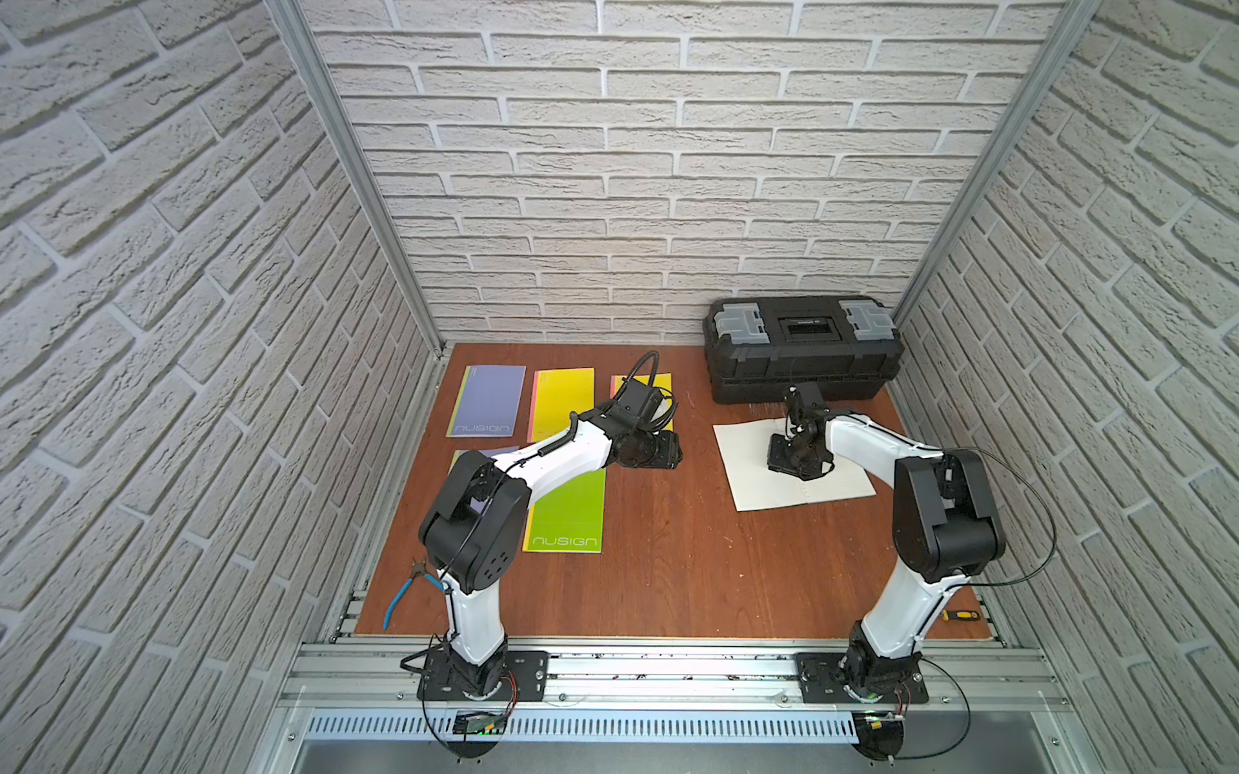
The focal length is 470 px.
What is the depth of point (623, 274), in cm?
111.0
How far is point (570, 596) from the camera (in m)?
0.840
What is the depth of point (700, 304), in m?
1.172
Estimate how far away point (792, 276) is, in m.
1.114
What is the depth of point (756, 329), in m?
1.024
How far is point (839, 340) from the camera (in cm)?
100.4
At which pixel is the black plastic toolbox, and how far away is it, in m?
(759, 348), 0.995 m
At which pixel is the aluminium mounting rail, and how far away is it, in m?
(997, 675), 0.776 m
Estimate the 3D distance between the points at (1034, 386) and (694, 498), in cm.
62.3
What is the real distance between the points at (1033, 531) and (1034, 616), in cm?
14.7
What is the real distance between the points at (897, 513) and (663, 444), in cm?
38.1
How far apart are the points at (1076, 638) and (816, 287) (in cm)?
79.5
